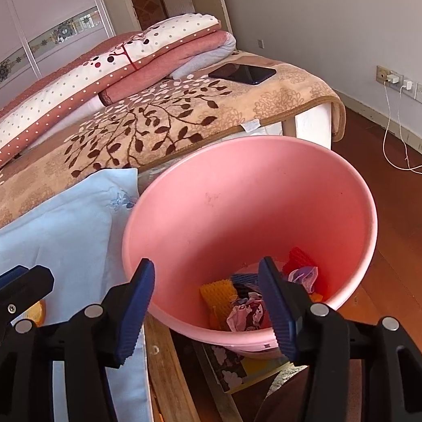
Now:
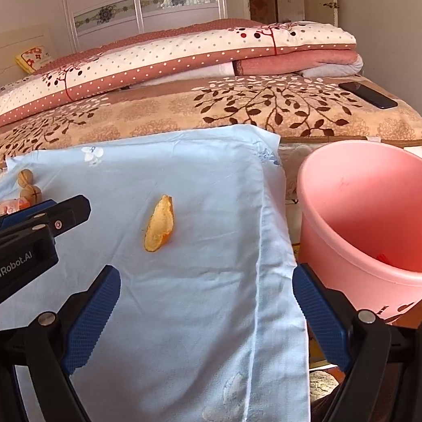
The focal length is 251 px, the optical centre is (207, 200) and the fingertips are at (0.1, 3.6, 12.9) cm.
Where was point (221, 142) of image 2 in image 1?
[79, 201]
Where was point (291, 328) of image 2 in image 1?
[132, 400]
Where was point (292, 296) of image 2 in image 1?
[131, 368]
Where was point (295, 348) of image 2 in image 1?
[138, 418]
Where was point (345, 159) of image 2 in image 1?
[202, 171]
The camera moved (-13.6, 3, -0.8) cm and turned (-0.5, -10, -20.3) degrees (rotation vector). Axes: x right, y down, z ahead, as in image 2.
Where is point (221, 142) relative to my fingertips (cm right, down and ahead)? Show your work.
Match in image 1: (79, 201)
Lens distortion: too large to triangulate
Depth ≈ 35.9 cm
Right of the camera ≈ 2.1 cm
Down from the camera ≈ -8.5 cm
From the fingertips = (right, down, depth) − fingertips = (2.1, -8.5, 35.9) − (0.1, 3.6, 12.9) = (2.0, -12.1, 23.0) cm
Would the fingertips close on that exact spot? no
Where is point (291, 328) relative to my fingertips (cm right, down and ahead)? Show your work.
Match in image 1: (132, 400)
Lens distortion: too large to triangulate
Depth ≈ 15.2 cm
Right of the camera ≈ 5.9 cm
Down from the camera ≈ 9.0 cm
From the fingertips = (right, down, depth) − fingertips = (5.9, 9.0, 15.2) − (0.1, 3.6, 12.9) = (5.8, 5.4, 2.3) cm
Would the fingertips close on that exact spot? no
